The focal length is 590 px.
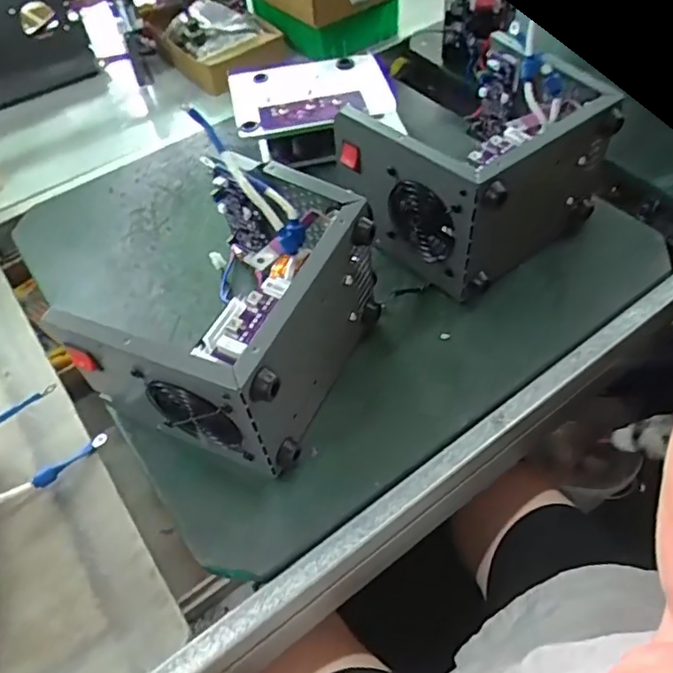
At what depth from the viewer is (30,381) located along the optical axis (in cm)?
61.7

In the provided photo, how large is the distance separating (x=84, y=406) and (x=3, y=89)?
70.3 centimetres

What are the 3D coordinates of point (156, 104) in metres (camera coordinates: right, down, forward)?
(-0.284, -0.366, 0.936)

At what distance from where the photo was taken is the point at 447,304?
0.628 metres

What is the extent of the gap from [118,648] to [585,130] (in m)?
0.621

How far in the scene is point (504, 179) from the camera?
52.0 cm

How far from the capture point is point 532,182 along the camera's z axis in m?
0.567

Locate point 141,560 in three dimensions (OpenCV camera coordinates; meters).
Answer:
(-0.162, 0.186, 0.492)

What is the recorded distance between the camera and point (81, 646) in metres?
0.463

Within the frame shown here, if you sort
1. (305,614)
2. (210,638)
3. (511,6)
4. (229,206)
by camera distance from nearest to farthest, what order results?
1. (210,638)
2. (305,614)
3. (229,206)
4. (511,6)

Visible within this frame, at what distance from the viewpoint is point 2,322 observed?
2.183 feet

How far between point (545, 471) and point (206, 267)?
0.764m

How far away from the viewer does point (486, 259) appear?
1.941 feet

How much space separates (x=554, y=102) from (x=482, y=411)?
33.4cm

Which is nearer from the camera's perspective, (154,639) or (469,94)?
(154,639)

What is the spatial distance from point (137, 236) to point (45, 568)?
1.276ft

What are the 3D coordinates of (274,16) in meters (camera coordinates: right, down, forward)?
(-0.098, -0.501, 0.931)

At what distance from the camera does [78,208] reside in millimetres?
772

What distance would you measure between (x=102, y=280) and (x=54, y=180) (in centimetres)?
24.2

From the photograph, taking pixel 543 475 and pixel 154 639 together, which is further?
pixel 543 475

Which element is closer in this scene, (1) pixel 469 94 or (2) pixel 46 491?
(2) pixel 46 491

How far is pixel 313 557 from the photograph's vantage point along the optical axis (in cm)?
48.5

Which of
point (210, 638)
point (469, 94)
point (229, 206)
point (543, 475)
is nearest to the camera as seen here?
point (210, 638)
